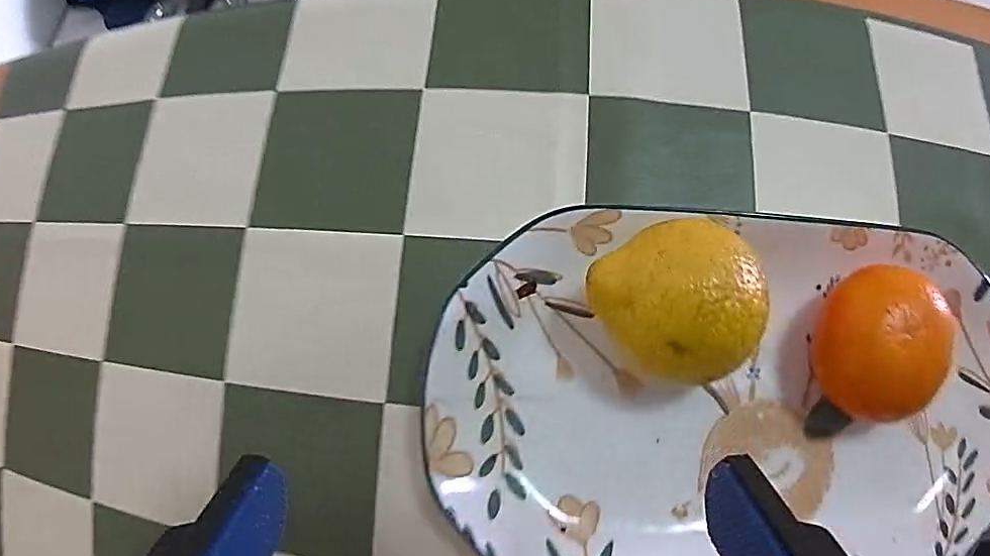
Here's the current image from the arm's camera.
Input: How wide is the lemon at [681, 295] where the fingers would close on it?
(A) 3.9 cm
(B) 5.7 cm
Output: B
